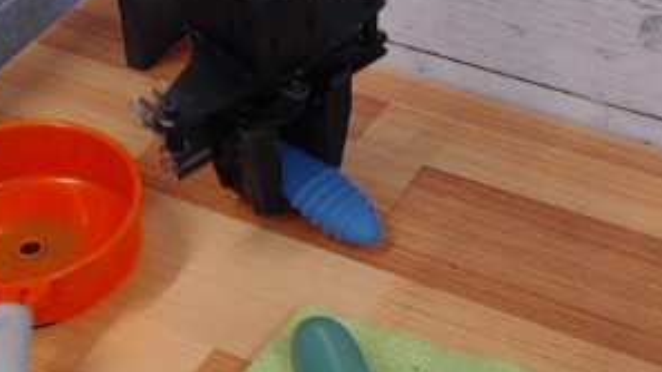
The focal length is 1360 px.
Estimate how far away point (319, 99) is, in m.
0.493
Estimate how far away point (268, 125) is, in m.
0.478
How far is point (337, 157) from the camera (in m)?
0.521
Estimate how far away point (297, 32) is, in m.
0.460
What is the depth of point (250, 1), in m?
0.440
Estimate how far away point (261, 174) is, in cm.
49.0
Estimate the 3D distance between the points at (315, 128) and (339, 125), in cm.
1.0
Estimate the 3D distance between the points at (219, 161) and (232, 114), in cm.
3.9
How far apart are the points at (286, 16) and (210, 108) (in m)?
0.040
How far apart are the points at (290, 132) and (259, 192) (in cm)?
4.2
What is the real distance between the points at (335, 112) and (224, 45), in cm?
5.1
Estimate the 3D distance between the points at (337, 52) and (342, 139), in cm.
3.6
